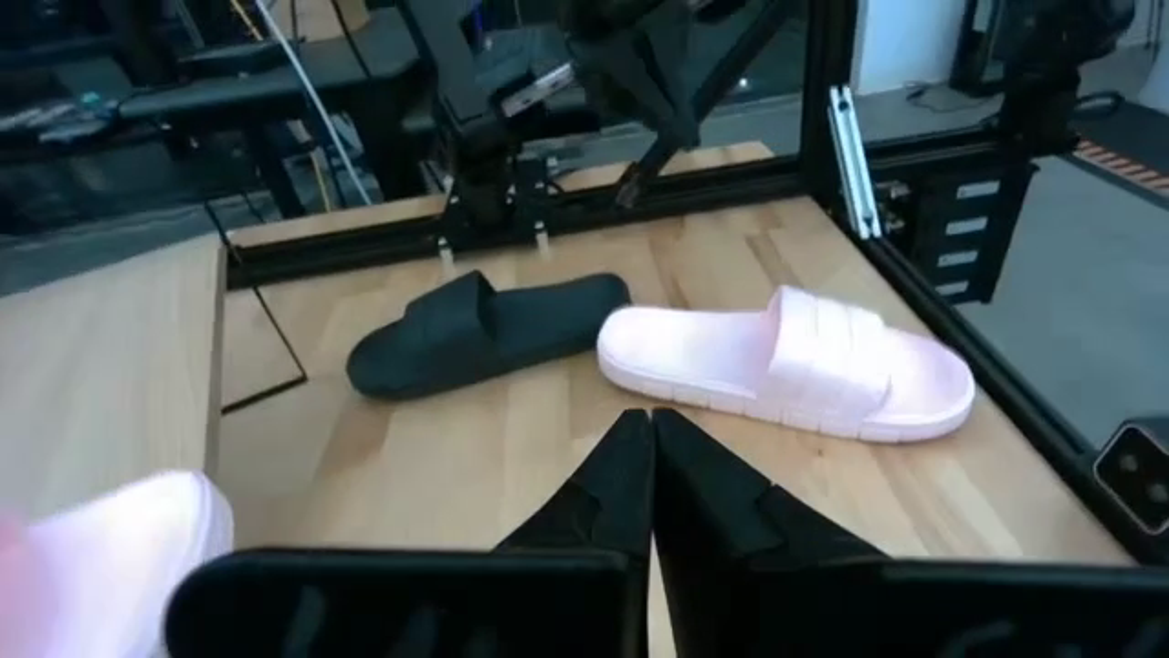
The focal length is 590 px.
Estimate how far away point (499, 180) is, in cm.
63.0
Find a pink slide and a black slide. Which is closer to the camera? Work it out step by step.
Pink slide: pixel (786, 362), depth ≈ 37.1 cm
Black slide: pixel (486, 333), depth ≈ 45.5 cm
Comparison: 37.1 < 45.5
Closer: pink slide
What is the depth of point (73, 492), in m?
0.237
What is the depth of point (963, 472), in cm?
35.0
